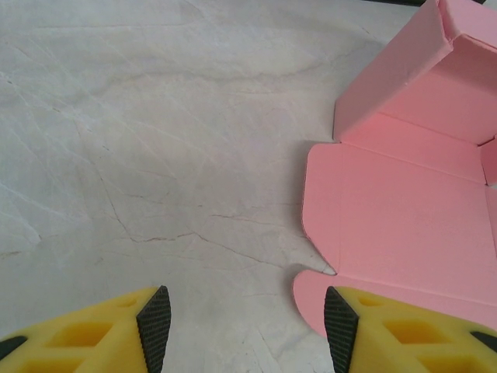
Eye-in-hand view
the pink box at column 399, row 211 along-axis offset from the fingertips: 13.2 centimeters
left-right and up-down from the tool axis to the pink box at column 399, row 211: right by 11.8 centimeters, down by 4.6 centimeters
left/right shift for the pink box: right by 11.8 centimeters
